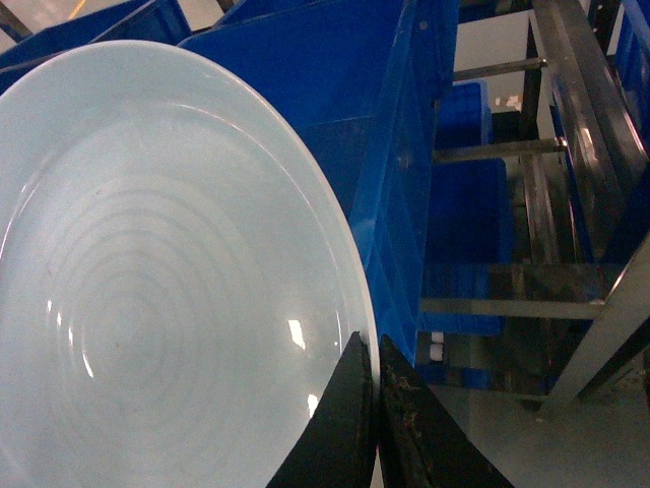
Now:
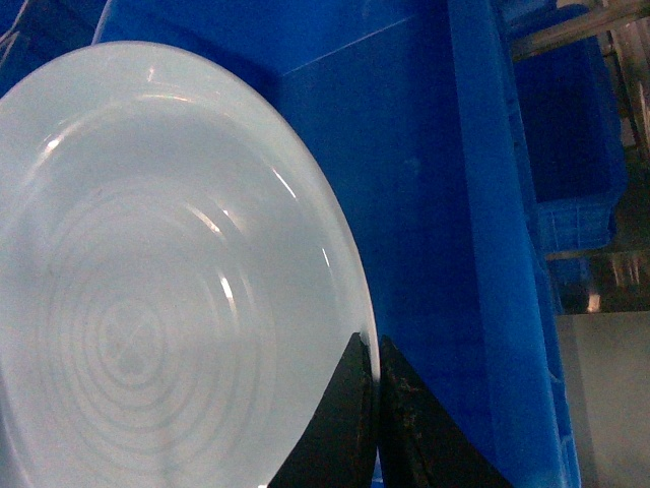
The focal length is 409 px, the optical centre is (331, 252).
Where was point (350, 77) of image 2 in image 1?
[333, 137]
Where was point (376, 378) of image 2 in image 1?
on the gripper
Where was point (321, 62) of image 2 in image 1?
[315, 123]
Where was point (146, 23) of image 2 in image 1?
hidden
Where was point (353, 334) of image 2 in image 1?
on the gripper
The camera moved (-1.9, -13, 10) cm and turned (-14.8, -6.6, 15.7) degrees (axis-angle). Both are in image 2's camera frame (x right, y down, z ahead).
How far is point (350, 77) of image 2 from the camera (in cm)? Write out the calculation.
Match in image 1: (333, 137)
Lens distortion: small
Corrected for the turn = (333, 137) rotated by (14.8, 6.6, -15.7) degrees = (332, 9)
Disparity in y = 9 - 77 = -68 px
Pixels from centre = 9 - 252 = -243 px
Depth = (focal length * move down - pixels from centre * move ahead) / disparity = (409 * (-13) - (-243) * 10) / (-68) = (-5317 - (-2430)) / (-68) = -2887 / (-68) = 42.5 cm
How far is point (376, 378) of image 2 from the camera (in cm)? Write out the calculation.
Match in image 1: it moves with the camera, so can't triangulate
Depth by eye ≈ 8.6 cm
